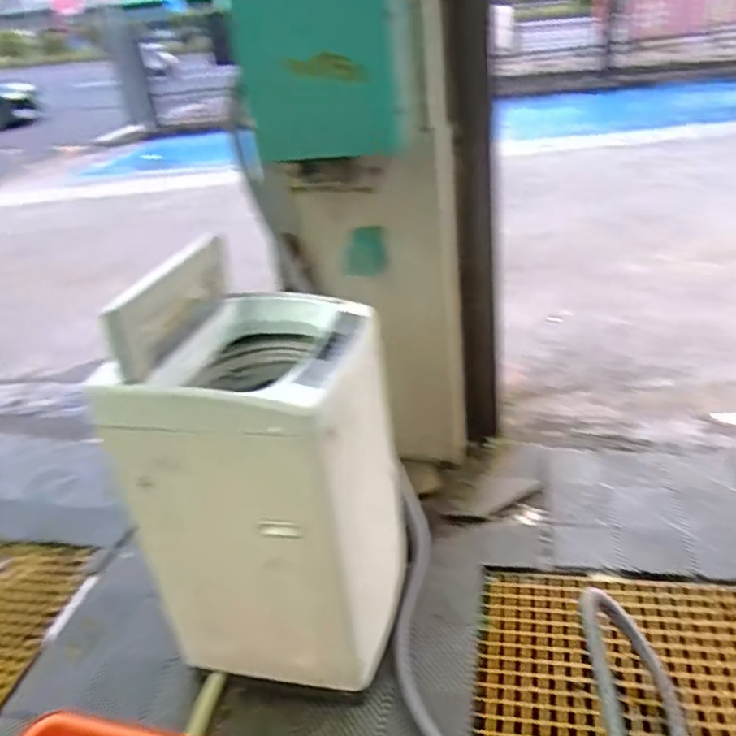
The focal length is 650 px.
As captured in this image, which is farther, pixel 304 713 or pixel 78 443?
pixel 78 443

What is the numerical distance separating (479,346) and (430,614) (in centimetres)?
91.3

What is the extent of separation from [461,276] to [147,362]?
1.109 meters

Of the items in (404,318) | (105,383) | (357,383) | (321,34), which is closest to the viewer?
(105,383)

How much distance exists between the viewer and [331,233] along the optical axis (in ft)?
6.308

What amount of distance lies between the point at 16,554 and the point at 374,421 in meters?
1.355

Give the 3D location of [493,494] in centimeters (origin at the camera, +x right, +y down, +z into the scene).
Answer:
(40.9, 41.2, 211.9)

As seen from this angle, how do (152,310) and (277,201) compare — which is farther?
(277,201)

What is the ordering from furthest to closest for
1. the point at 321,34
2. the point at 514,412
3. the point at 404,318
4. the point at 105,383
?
the point at 514,412, the point at 404,318, the point at 321,34, the point at 105,383

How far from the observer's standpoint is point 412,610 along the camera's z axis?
1.792 m

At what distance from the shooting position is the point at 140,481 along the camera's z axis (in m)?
1.414

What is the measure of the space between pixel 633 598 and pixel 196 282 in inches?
57.20

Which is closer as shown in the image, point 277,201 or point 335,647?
point 335,647

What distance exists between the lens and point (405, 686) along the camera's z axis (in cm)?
159.8

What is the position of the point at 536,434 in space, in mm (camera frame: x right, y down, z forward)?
(631, 248, 2435)

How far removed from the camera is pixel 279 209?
1897mm

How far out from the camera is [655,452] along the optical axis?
236.2 cm

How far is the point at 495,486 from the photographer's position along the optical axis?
2128 millimetres

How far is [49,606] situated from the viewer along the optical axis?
1985 mm

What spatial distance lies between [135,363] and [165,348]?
0.102 m

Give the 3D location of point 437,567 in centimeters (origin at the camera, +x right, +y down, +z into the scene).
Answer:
(20.6, 59.0, 192.5)

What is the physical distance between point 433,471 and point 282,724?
36.75 inches

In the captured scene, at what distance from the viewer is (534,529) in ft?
6.834
